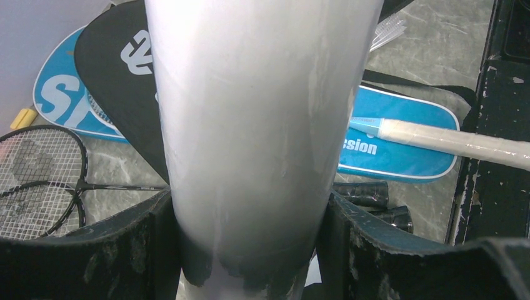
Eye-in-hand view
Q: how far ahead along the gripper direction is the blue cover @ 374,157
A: 11.8 cm along the approach axis.
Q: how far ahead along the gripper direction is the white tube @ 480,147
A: 10.1 cm along the approach axis.
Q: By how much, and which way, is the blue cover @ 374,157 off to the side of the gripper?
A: From here, 13.7 cm to the right.
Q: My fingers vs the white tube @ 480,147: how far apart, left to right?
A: Close to 23.1 cm to the right.
